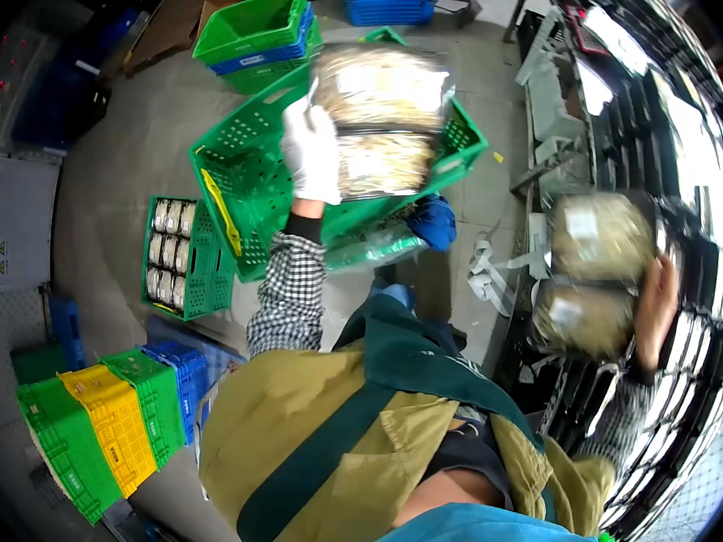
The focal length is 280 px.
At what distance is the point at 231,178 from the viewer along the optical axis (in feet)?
2.486

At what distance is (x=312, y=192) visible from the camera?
32.4cm

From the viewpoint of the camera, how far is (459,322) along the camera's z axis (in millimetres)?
1391

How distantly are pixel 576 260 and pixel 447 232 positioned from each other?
1.824 feet

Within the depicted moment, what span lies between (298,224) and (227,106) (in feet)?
6.174

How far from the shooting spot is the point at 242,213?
0.735 metres

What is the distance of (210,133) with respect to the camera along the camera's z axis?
564 millimetres

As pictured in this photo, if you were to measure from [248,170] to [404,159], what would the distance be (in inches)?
22.74

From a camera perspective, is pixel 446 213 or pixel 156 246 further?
pixel 156 246

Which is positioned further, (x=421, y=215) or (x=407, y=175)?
(x=421, y=215)

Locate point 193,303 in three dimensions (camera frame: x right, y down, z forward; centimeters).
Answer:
(-83.4, 16.1, 120.4)

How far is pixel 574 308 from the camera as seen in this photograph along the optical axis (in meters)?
0.292

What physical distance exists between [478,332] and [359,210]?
1113 mm

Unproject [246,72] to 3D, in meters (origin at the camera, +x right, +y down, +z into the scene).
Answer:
(-0.661, -1.152, 1.212)

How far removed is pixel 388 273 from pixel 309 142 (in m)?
1.137

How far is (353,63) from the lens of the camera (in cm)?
27.8

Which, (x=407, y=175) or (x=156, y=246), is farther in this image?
(x=156, y=246)

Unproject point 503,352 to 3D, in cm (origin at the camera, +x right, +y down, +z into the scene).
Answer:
(64.2, 36.6, 110.8)

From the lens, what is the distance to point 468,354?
54.62 inches

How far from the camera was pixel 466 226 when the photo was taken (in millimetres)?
1366

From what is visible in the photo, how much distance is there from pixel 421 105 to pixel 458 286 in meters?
1.177

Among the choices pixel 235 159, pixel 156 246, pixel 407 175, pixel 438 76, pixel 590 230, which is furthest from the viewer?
pixel 156 246

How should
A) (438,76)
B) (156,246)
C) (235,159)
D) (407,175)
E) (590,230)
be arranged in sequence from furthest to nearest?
(156,246) → (235,159) → (407,175) → (438,76) → (590,230)
